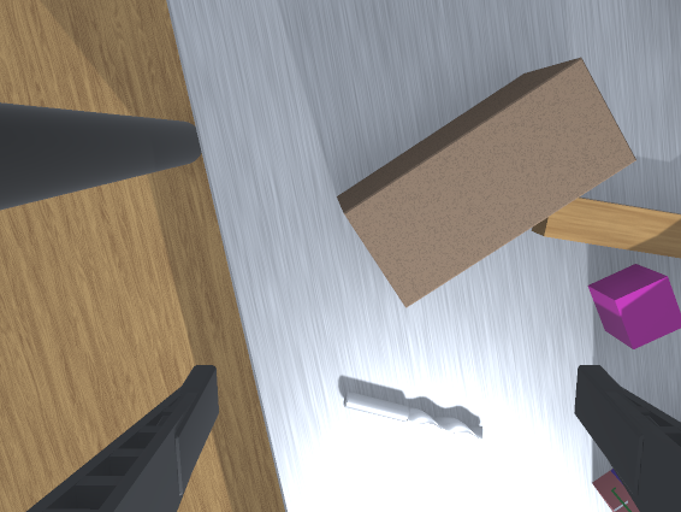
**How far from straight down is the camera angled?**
approximately 12°

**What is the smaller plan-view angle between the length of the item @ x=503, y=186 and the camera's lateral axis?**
approximately 33°

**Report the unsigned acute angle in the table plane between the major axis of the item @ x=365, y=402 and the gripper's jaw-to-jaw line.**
approximately 17°

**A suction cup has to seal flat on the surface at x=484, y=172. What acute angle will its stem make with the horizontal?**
approximately 90°

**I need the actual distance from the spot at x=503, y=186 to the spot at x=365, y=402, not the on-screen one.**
approximately 17.7 cm

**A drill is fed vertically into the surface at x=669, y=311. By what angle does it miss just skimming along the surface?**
approximately 90°

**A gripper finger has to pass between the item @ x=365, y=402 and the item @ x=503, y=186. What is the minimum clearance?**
approximately 8.4 cm

